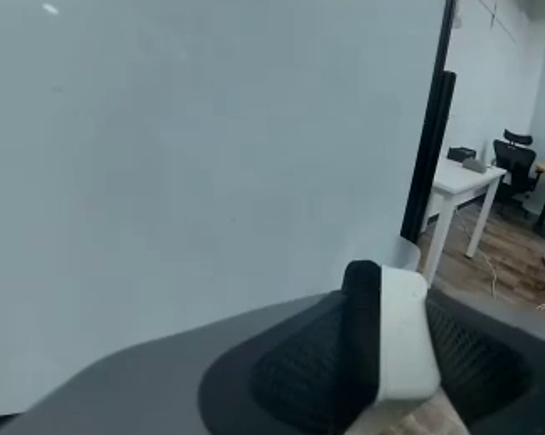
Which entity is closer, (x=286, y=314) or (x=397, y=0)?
(x=286, y=314)

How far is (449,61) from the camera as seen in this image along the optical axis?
1322mm

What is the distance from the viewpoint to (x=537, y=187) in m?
1.840

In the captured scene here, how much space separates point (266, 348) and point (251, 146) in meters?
0.145

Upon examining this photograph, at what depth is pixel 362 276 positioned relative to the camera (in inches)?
4.42

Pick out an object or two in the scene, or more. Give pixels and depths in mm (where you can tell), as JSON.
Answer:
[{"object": "eraser", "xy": [402, 348], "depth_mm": 96}, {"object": "whiteboard", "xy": [140, 76]}]

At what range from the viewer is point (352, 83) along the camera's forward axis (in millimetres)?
197

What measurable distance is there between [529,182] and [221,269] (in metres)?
3.235

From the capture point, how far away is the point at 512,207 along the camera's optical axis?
2160mm

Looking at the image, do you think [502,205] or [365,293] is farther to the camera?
[502,205]

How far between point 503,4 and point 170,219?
124.25 inches

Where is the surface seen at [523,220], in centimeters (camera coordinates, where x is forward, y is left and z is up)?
(193.8, -273.8, -17.8)

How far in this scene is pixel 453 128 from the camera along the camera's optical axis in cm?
166.7

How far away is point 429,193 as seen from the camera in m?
0.316

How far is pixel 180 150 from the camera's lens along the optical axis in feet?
0.563

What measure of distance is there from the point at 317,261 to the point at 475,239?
1.906 metres

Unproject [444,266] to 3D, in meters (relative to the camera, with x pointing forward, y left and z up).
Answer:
(1.536, -1.178, -0.404)
